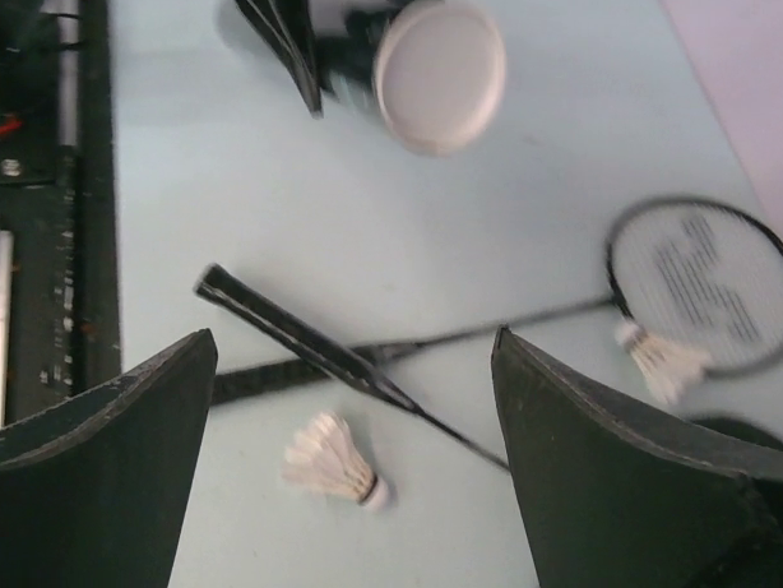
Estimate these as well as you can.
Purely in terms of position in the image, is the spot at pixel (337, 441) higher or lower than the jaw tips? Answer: lower
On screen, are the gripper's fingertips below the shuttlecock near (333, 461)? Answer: no
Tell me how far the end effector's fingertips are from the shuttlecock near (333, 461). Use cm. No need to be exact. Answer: 31 cm
